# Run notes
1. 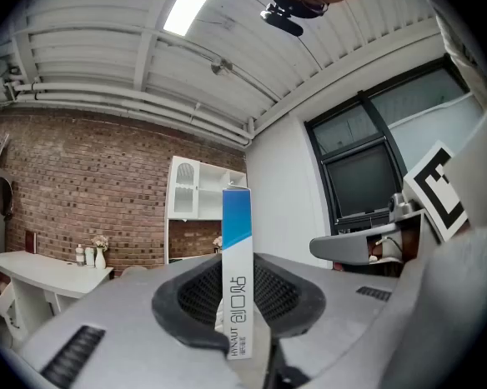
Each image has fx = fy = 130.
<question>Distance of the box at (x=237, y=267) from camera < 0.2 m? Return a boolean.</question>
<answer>True</answer>
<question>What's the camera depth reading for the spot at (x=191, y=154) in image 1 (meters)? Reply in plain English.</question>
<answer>1.69 m, roughly.</answer>
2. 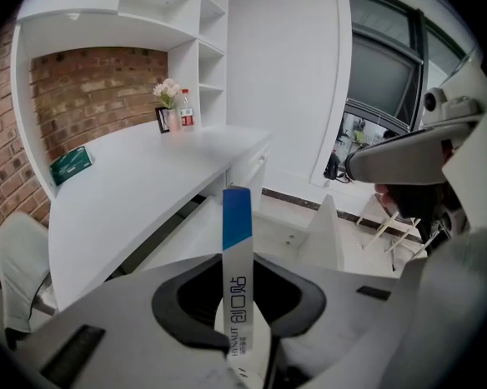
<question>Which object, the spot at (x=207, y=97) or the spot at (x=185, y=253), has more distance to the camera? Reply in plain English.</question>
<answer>The spot at (x=207, y=97) is further.</answer>
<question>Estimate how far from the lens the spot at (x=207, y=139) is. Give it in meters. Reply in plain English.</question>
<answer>0.49 m, roughly.</answer>
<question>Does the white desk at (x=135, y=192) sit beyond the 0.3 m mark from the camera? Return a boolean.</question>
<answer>False</answer>
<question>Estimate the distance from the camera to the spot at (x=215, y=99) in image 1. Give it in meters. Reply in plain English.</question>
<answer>The spot at (x=215, y=99) in image 1 sits about 1.58 m away.</answer>
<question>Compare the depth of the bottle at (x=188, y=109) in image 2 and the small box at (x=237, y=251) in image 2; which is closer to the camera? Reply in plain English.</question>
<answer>The nearer one is the small box.</answer>
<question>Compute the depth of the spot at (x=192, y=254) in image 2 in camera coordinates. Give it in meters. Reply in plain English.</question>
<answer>Depth: 0.31 m.</answer>
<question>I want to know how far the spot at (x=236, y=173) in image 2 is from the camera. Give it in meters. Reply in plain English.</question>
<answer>0.38 m, roughly.</answer>
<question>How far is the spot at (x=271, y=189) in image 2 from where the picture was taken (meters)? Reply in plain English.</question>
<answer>I'd say 1.39 m.</answer>
